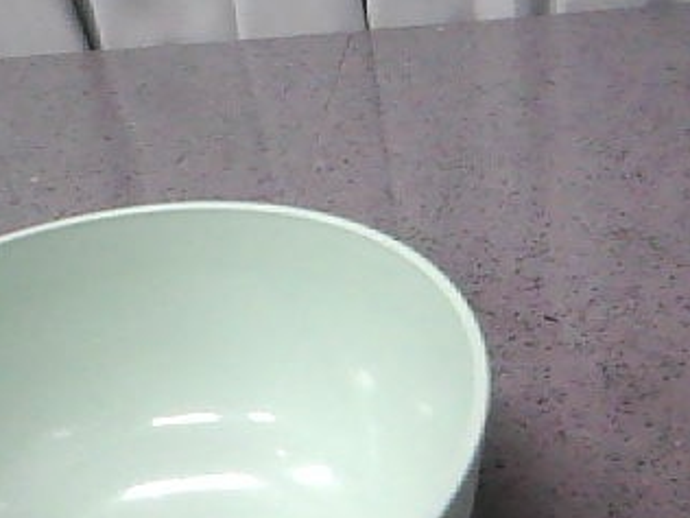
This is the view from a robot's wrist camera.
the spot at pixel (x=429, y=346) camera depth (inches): 11.5
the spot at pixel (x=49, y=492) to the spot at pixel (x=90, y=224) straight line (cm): 8.6
